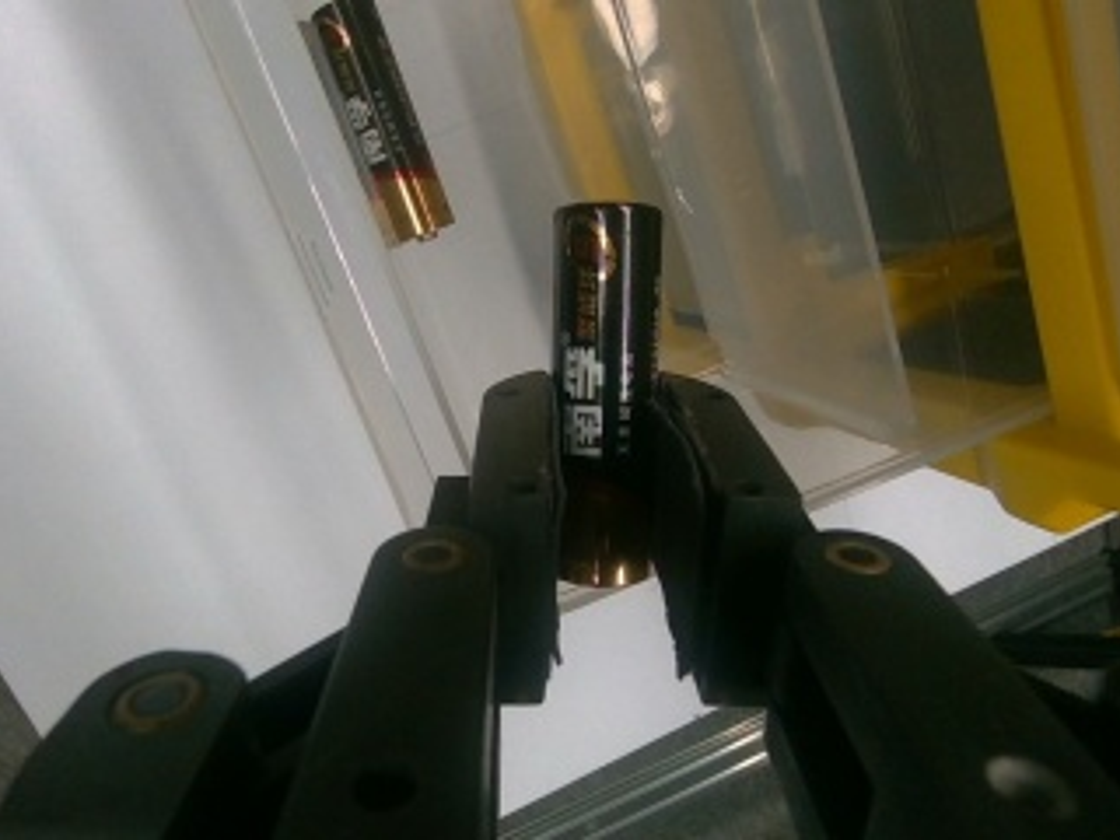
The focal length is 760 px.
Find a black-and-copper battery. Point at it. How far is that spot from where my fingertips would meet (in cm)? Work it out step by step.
Where the fingertips would meet: at (601, 463), depth ≈ 11.2 cm
Black-and-copper battery: at (365, 85), depth ≈ 15.7 cm
Ahead = object depth − fingertip depth = 15.7 − 11.2 = 4.5 cm
Right of the fingertips ≈ -4.5 cm
Down from the fingertips ≈ -7.6 cm
Distance = √(ahead² + right² + down²) = √(4.5² + (-4.5)² + (-7.6)²) = 9.9 cm
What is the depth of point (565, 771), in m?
0.348
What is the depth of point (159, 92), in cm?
26.2
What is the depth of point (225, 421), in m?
0.289
